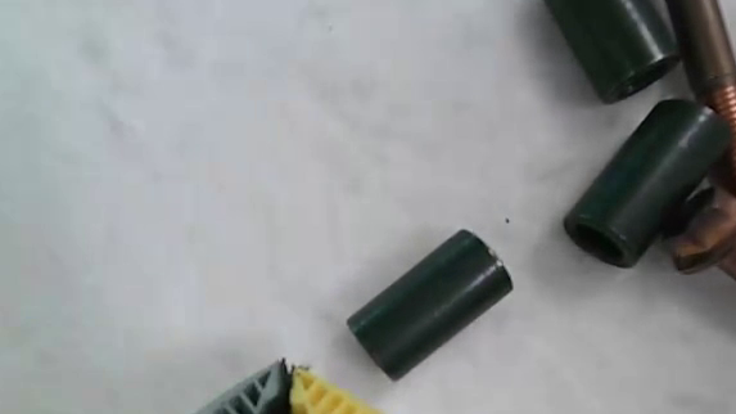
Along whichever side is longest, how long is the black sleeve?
about 1.5 inches
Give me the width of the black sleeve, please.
about 0.7 inches
